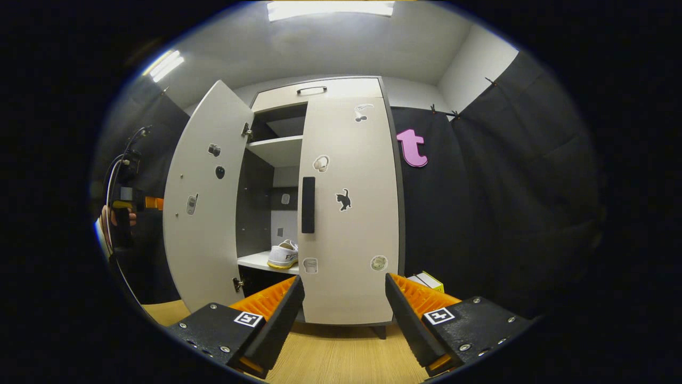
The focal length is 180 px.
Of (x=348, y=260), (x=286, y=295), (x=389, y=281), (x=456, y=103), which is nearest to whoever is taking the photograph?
(x=286, y=295)

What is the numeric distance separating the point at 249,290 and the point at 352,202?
52.9 centimetres

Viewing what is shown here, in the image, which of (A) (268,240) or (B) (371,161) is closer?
(B) (371,161)

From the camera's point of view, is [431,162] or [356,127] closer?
[356,127]

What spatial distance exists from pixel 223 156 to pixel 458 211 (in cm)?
112.7

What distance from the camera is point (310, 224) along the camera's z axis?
392mm

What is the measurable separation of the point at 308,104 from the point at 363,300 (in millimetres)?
727

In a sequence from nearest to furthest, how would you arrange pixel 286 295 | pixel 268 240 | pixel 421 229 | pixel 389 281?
pixel 286 295 < pixel 389 281 < pixel 268 240 < pixel 421 229

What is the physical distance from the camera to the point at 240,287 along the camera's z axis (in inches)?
16.56

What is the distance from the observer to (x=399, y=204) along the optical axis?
42.2 cm

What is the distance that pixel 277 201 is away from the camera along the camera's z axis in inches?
30.50

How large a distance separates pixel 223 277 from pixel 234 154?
0.450 m

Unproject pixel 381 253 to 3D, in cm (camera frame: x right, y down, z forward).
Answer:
(10.2, 16.6, 40.2)

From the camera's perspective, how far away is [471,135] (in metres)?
0.788

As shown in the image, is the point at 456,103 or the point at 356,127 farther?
the point at 456,103

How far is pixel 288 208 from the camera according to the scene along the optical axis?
76.4cm

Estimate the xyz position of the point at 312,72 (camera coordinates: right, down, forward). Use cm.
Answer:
(-35.5, -171.2, 152.2)

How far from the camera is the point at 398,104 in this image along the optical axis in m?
1.462

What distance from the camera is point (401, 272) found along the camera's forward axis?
1.277 ft

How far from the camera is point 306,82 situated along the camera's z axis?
566 millimetres

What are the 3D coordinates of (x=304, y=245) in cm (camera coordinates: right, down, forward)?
(-9.7, 14.7, 42.2)

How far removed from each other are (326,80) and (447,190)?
89.6cm

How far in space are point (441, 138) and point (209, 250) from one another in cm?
133.2
